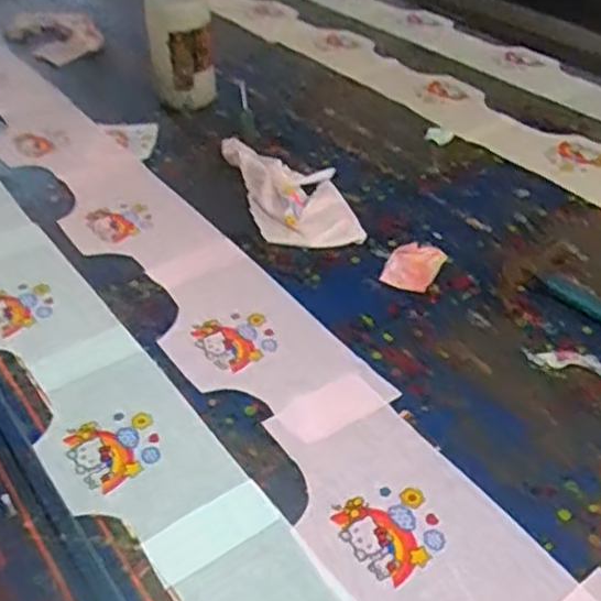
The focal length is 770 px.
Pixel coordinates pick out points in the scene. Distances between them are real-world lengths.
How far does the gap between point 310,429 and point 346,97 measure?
64.0 centimetres

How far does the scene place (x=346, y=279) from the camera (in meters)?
0.85

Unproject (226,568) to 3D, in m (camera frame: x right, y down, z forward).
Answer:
(-0.056, 0.203, 0.584)

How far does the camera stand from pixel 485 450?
0.67 metres

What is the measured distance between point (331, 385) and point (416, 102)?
61.2 centimetres

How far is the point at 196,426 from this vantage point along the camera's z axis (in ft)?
2.24

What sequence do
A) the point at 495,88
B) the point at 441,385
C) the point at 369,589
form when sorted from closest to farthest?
the point at 369,589 < the point at 441,385 < the point at 495,88

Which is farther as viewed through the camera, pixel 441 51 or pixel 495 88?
pixel 441 51

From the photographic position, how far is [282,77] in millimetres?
1234

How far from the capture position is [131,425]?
0.69 meters

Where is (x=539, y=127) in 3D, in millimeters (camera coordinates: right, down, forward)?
(334, -243, 1083)

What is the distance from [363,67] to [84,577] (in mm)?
933

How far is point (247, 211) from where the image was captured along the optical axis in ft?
3.00

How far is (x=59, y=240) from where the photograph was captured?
36.36 inches

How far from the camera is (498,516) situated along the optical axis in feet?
2.02

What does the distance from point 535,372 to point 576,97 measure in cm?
64.9

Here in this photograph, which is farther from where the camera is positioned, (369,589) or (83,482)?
(83,482)

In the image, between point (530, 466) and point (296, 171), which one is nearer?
point (530, 466)

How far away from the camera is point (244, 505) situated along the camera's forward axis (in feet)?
2.05

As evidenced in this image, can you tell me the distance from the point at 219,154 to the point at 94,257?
0.23 metres

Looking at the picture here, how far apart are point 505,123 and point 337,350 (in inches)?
20.66

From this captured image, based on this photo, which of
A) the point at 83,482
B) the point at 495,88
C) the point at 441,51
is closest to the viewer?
the point at 83,482

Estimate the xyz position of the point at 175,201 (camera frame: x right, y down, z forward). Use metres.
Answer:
(-0.155, -0.122, 0.949)
